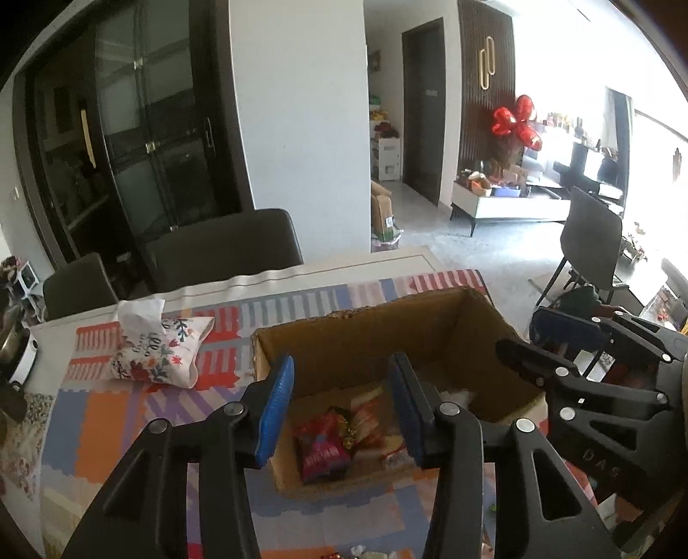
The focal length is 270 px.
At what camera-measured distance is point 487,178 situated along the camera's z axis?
1.904 meters

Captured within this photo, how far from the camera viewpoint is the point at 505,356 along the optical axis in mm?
128

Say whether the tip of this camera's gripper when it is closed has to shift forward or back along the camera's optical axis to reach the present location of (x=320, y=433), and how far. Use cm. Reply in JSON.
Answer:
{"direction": "forward", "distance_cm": 12.7}

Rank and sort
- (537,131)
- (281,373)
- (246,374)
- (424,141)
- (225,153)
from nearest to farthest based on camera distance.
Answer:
(281,373), (246,374), (225,153), (537,131), (424,141)

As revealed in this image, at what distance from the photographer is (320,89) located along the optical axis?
922 millimetres

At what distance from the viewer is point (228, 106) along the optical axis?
0.861m

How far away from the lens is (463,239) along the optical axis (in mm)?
2063

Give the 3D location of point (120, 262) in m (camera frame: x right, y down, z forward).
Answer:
(-1.888, -0.261, 1.674)

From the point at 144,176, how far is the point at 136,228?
12.93 inches

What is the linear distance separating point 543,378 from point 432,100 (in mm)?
3094

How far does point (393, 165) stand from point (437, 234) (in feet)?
5.232

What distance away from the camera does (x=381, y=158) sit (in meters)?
3.118

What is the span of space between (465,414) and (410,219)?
2508 millimetres

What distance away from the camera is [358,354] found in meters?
0.287

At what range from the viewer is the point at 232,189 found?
3.919 ft

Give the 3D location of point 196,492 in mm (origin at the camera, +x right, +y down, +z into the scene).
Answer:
(-182, 252, 224)

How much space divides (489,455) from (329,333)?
0.659ft

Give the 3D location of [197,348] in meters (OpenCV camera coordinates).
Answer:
(-0.239, 0.094, 0.388)

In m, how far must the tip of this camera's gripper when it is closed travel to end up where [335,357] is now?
0.154

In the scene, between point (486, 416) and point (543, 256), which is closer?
point (486, 416)

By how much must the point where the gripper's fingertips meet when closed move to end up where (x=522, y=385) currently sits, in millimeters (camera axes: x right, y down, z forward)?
(175, 54, 69)

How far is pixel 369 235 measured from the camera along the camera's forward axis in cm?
147.5

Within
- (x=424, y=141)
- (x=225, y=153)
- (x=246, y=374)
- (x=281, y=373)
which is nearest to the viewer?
(x=281, y=373)

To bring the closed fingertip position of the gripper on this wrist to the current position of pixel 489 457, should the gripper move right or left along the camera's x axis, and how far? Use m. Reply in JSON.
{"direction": "right", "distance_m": 0.047}

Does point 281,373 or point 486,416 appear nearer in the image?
point 281,373

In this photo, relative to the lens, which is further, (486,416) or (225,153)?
(225,153)

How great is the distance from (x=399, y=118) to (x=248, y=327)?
136.20 inches
